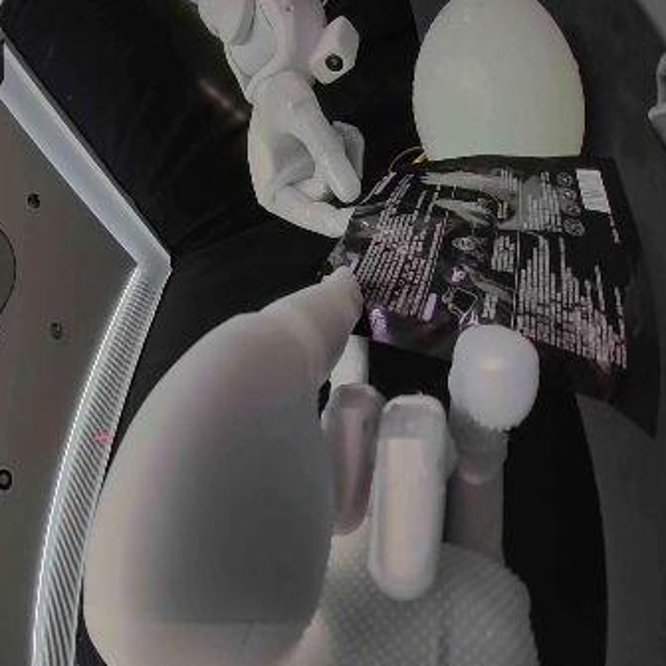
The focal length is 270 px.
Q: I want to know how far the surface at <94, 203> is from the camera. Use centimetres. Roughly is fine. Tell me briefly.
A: I'd estimate 110 centimeters.
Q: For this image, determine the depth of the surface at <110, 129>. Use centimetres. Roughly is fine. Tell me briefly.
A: Its depth is about 104 centimeters.
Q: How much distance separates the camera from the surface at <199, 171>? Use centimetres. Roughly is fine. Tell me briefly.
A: Maybe 128 centimeters.
